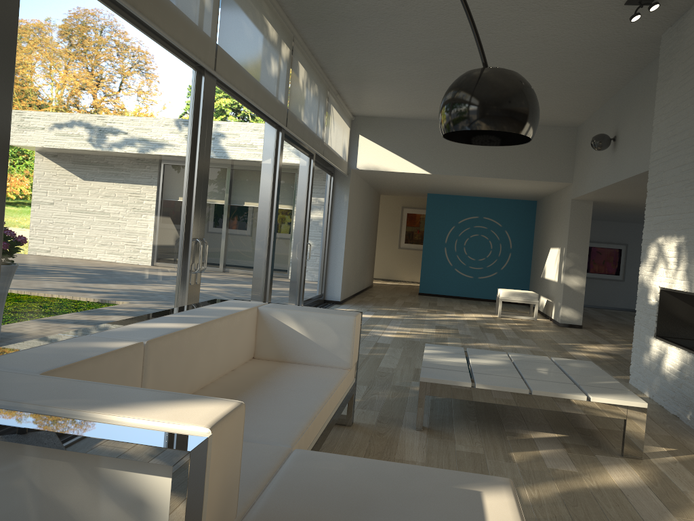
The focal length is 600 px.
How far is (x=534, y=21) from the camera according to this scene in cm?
516

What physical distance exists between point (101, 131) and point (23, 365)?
1.65m

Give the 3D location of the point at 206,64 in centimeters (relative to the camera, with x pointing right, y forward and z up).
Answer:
(-91, 388, 122)

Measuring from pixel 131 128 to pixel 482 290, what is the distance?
1049cm

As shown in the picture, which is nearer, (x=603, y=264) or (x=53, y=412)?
(x=53, y=412)

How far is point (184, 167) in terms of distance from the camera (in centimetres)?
385

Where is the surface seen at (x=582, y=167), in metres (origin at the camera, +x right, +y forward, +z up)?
(3.37, 8.60, 1.22)

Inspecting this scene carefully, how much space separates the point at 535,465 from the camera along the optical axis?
301 centimetres

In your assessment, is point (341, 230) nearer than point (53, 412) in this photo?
No

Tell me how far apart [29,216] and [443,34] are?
4.33m

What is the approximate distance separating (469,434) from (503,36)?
3800 millimetres

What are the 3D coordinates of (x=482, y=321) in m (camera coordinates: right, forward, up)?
(2.05, 9.09, -1.03)

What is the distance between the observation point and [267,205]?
5.71 meters

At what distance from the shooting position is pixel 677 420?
4.12 metres

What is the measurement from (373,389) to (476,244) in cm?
892

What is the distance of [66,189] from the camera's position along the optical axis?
105 inches

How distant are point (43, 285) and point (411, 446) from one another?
1938 mm

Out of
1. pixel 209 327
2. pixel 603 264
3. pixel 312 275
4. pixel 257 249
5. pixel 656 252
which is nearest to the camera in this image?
pixel 209 327

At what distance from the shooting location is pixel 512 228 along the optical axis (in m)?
12.6

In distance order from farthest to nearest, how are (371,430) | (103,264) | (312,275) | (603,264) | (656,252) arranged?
1. (603,264)
2. (312,275)
3. (656,252)
4. (371,430)
5. (103,264)

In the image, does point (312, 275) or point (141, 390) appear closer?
point (141, 390)

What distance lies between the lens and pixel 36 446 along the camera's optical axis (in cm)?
122

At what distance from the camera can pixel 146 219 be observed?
341 cm
